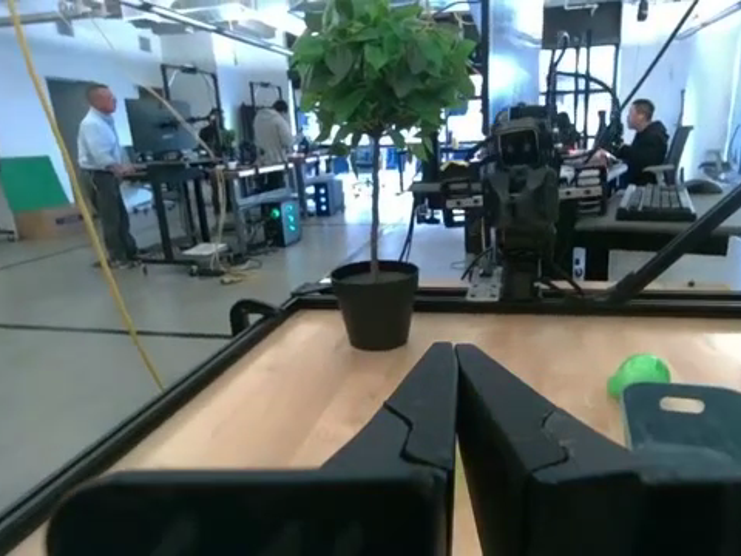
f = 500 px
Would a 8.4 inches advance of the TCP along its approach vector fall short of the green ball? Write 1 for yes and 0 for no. 1
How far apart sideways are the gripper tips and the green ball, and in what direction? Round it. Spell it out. Nine inches right
